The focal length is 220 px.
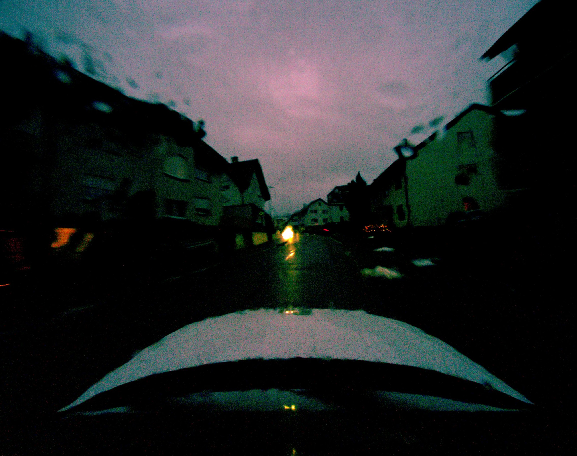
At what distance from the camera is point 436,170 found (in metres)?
18.0

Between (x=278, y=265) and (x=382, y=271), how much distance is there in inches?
172

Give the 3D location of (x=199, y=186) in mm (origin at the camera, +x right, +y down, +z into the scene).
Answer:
(-7466, -3165, 17236)

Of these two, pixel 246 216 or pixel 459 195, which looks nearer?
pixel 459 195

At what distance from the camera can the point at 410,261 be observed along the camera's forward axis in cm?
791

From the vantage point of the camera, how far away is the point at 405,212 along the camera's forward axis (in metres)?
19.0

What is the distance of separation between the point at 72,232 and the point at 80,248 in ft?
2.66

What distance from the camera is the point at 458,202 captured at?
17.7 m

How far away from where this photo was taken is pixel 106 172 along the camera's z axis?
11515 mm

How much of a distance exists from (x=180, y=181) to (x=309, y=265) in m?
10.4

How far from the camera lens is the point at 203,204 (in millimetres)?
17634

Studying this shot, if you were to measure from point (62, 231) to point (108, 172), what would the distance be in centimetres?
361

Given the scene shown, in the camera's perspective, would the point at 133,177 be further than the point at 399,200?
No

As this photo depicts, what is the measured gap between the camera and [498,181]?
7619 mm

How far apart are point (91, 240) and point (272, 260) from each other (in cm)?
900

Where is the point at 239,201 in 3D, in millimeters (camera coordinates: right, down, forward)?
(-7448, -3535, 30168)

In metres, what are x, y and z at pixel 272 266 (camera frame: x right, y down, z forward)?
(-0.86, 1.66, 9.12)

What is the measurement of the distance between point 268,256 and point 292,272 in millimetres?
5008

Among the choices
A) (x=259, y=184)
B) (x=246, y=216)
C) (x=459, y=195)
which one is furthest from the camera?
(x=259, y=184)

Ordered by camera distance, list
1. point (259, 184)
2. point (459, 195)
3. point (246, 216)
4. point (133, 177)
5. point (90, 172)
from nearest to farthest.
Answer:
1. point (90, 172)
2. point (133, 177)
3. point (459, 195)
4. point (246, 216)
5. point (259, 184)

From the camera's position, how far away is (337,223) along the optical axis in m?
42.0

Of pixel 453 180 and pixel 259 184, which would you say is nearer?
pixel 453 180

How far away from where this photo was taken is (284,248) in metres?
17.4
